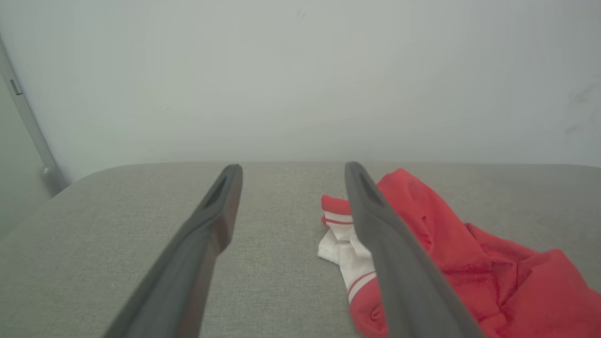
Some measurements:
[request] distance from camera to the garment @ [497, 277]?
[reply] 24.3 centimetres
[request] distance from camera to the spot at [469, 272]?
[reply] 25.4 centimetres
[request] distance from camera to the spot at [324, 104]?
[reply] 60.1 centimetres
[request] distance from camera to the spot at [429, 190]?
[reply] 30.5 centimetres
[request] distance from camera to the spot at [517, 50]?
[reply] 54.8 centimetres
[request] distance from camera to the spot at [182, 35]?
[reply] 52.1 centimetres
